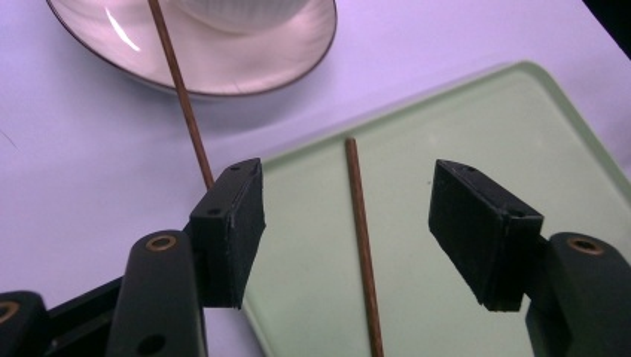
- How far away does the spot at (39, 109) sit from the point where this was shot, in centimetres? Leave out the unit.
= 18.1
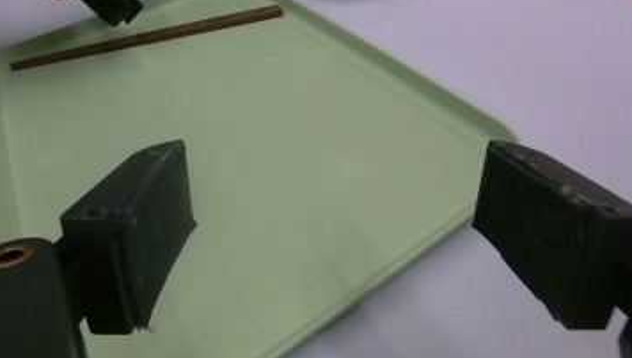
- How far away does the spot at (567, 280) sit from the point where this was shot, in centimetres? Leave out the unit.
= 7.7
